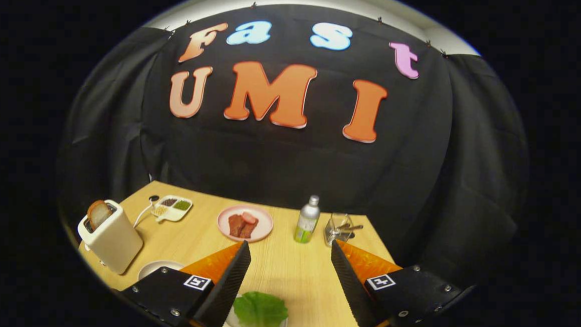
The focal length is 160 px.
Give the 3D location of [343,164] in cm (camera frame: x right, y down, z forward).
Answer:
(23.1, 0.4, 68.6)

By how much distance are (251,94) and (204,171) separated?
19.59 inches

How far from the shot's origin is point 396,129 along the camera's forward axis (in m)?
0.616

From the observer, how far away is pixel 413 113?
0.583 meters

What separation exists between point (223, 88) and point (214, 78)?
0.088m

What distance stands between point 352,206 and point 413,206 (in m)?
0.396

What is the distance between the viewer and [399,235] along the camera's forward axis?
2.594ft

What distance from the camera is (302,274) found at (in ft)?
1.099

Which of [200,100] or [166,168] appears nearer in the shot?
[200,100]

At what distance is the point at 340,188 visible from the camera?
2.383ft

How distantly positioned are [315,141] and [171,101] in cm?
81.6

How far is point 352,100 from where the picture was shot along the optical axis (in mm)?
597

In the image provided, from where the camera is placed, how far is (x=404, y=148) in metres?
0.634

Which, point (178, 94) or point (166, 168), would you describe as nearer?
point (178, 94)

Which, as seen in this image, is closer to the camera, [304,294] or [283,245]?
[304,294]

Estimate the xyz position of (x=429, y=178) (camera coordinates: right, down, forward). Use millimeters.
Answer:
(762, 75, 656)

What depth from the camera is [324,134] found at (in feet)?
2.141
